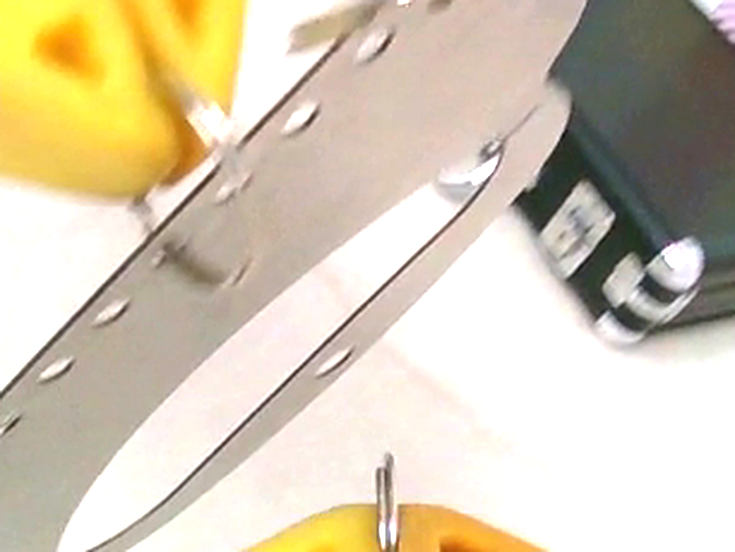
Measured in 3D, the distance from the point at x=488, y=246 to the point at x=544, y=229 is 28 millimetres.
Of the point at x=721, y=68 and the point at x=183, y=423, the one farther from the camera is the point at x=721, y=68.
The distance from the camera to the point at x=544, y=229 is 460 millimetres.
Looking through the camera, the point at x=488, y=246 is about 463 millimetres away.
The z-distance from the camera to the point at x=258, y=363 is 364 millimetres.
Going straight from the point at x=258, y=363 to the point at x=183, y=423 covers 41 millimetres.
